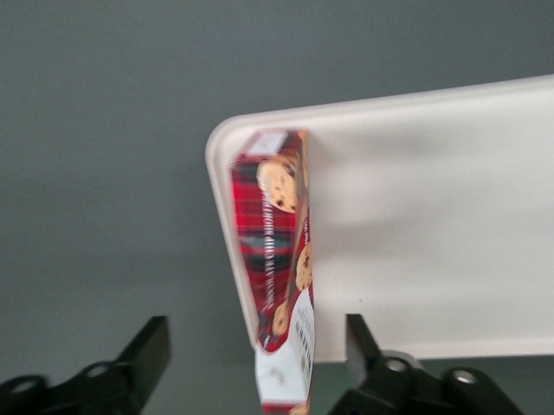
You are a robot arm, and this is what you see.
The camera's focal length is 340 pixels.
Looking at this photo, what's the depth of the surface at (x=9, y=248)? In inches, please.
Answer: It's about 12.2 inches away.
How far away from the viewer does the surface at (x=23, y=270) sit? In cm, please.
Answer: It's 31.9 centimetres away.
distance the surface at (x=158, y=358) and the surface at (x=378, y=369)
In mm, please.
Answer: My estimate is 87 millimetres.
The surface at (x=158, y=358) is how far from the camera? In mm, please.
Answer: The camera is 137 millimetres from the surface at (x=158, y=358).
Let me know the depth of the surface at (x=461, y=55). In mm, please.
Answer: Maybe 218 millimetres.
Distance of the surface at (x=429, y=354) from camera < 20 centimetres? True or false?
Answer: False
